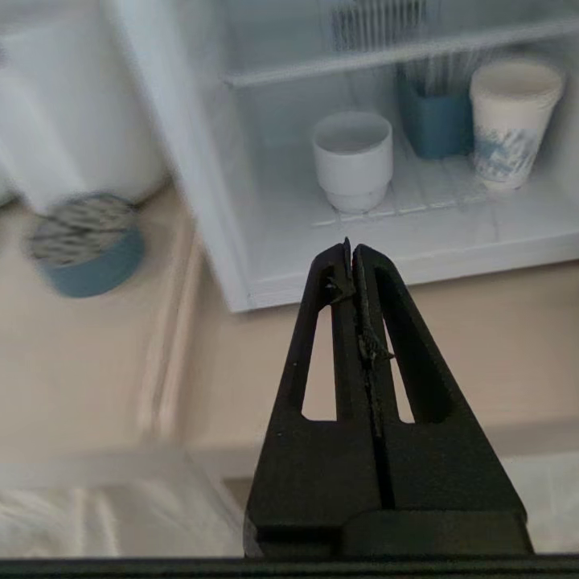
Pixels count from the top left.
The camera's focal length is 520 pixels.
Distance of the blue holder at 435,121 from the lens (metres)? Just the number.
0.494
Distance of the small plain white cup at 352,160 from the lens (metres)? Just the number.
0.450
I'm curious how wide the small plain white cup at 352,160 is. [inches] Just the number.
2.7
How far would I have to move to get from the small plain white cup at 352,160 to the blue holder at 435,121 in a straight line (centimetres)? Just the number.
10.6
